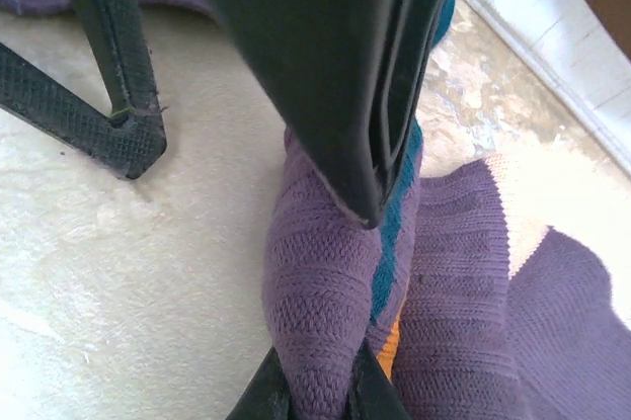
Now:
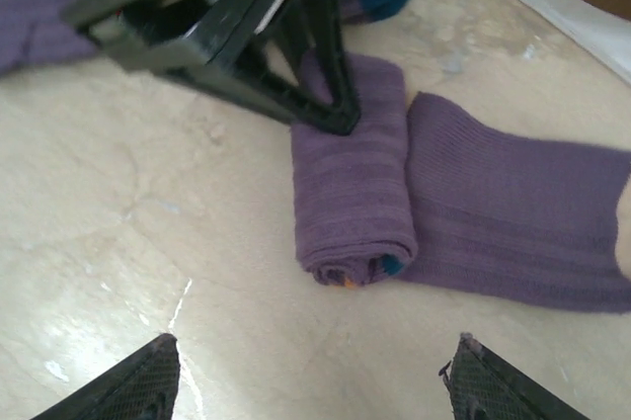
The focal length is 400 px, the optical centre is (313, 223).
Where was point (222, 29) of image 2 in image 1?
moved
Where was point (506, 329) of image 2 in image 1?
out of view
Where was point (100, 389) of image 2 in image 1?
on the gripper
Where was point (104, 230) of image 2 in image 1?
out of view
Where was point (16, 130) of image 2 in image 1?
out of view
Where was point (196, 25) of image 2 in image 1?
moved
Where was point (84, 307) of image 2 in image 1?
out of view
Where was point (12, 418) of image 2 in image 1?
out of view
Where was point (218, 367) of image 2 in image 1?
out of view
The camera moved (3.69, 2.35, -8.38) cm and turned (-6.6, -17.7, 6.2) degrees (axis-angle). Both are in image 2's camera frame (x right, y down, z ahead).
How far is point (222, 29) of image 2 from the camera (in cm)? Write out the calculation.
In image 1: it moved, so can't triangulate
Estimated depth ≈ 10.8 cm
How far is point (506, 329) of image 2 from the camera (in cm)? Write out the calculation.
In image 1: out of view, so can't triangulate
Estimated depth ≈ 17.8 cm
